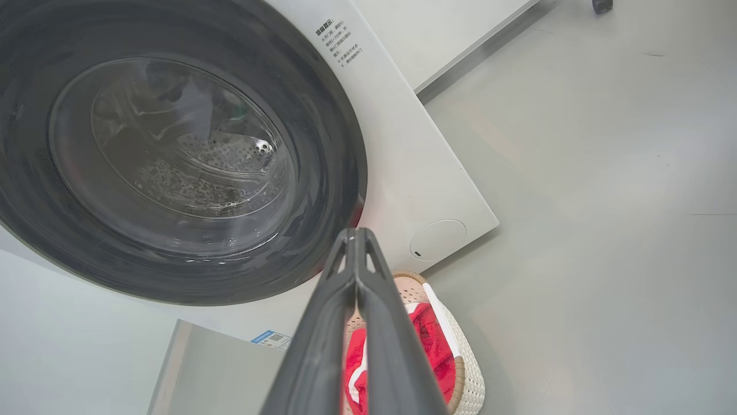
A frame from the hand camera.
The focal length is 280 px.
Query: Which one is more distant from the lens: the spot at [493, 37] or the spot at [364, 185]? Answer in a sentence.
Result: Comparing how far the spot at [493, 37] and the spot at [364, 185] are from the camera, the farther is the spot at [493, 37].
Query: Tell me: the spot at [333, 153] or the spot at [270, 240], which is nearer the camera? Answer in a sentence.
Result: In the depth comparison of the spot at [333, 153] and the spot at [270, 240], the closer one is the spot at [333, 153].
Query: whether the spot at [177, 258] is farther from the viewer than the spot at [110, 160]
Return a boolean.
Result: True
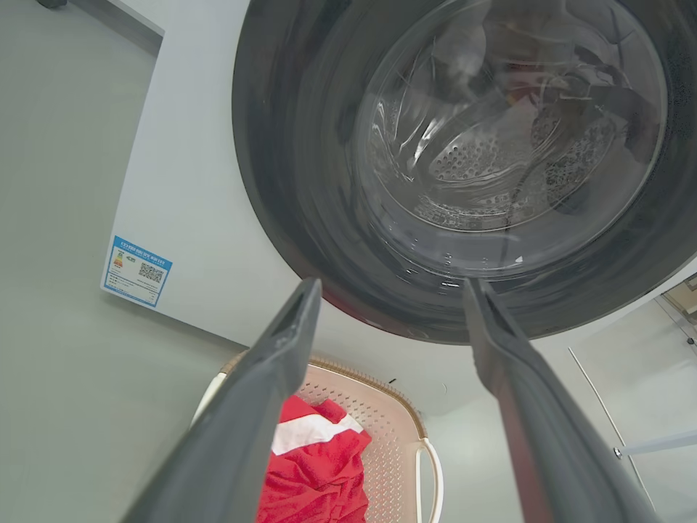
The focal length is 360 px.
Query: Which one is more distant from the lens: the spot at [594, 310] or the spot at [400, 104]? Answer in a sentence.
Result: Comparing how far the spot at [594, 310] and the spot at [400, 104] are from the camera, the farther is the spot at [594, 310].
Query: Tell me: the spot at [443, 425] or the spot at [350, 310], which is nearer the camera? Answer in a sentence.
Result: In the depth comparison of the spot at [443, 425] and the spot at [350, 310], the closer one is the spot at [350, 310].
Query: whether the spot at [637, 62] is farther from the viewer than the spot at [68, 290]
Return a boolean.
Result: False
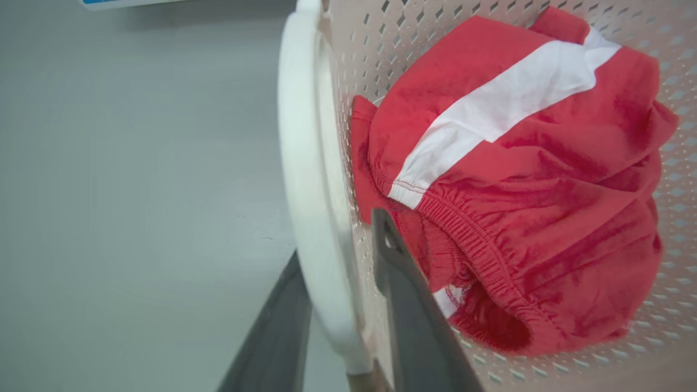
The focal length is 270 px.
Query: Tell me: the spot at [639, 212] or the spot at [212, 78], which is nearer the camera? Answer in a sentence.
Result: In the depth comparison of the spot at [639, 212] and the spot at [212, 78], the closer one is the spot at [639, 212].
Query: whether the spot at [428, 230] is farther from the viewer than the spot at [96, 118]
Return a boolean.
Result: False
